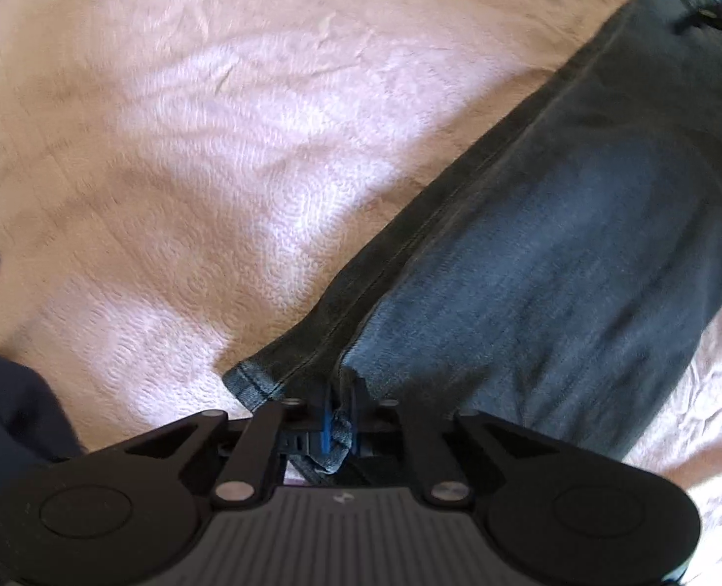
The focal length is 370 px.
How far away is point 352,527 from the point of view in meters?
0.052

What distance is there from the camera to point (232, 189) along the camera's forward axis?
0.585ft

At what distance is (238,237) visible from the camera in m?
0.175

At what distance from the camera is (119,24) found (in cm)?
20.1

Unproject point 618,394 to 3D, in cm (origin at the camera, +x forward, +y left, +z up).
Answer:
(15.4, -13.6, -5.1)

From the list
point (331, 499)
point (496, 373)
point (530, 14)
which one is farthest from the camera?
point (530, 14)

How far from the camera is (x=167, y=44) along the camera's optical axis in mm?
195

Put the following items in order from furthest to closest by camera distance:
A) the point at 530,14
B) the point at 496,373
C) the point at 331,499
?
the point at 530,14 > the point at 496,373 > the point at 331,499

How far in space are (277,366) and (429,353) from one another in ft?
0.218

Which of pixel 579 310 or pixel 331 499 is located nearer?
pixel 331 499

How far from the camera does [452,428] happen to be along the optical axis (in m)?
0.091

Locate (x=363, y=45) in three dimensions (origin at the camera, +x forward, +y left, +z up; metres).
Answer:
(0.193, -0.003, 0.153)

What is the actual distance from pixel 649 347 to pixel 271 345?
19.9cm

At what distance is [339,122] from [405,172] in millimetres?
45

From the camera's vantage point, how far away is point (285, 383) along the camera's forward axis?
0.512 ft

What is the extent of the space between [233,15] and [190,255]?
0.183 meters

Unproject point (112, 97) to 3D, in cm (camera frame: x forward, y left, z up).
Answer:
(18.7, 16.9, 13.8)

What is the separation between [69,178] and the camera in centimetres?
17.6

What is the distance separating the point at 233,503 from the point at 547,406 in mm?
151

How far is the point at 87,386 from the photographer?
0.161 meters

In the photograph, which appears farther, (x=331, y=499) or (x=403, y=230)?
(x=403, y=230)

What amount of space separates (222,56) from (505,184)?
19.0 centimetres
